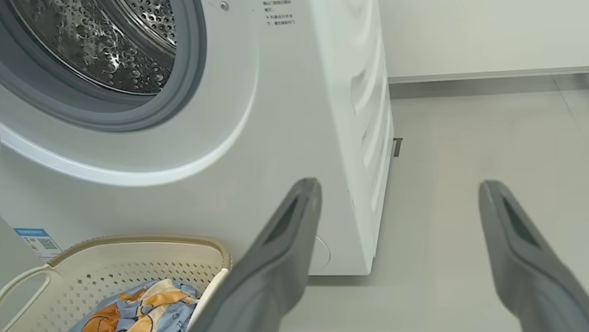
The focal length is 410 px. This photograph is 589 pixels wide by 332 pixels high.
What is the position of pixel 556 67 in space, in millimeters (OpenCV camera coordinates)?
(591, -226, 824)

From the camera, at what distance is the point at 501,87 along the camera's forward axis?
948 mm

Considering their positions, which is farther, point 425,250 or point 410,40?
point 410,40

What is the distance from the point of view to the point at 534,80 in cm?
94.0

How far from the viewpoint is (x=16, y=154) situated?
575 mm

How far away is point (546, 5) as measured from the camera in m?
0.757

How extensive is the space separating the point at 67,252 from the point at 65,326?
0.093 m

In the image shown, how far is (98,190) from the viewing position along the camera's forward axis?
0.574 meters

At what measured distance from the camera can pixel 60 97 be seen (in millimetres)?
544

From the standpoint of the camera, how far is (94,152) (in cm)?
56.3

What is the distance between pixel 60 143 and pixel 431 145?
0.620 metres

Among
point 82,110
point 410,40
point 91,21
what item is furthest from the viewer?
point 410,40

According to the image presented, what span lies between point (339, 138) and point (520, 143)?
511 millimetres

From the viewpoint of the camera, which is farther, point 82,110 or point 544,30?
point 544,30

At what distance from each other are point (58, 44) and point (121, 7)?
4.83 inches

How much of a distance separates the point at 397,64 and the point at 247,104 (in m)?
0.570

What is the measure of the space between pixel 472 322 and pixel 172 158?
42.0 cm

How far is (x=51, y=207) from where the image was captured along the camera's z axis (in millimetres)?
620

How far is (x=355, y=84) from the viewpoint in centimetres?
51.7

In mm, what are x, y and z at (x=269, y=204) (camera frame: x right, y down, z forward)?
(-29, 46, 515)

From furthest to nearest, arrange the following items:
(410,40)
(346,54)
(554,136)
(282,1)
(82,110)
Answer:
(410,40) → (554,136) → (82,110) → (346,54) → (282,1)

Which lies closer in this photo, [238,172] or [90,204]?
[238,172]

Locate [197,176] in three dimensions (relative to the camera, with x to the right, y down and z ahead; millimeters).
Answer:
(-111, 11, 513)
